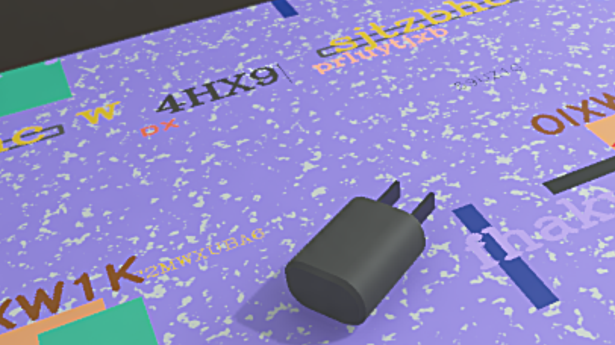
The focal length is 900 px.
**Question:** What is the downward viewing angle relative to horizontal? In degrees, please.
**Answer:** 37°

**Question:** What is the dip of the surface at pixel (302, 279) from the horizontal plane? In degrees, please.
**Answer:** 90°

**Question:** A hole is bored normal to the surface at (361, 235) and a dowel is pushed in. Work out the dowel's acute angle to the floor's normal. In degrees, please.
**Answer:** 0°

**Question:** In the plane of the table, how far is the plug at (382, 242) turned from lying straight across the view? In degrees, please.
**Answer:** 53°

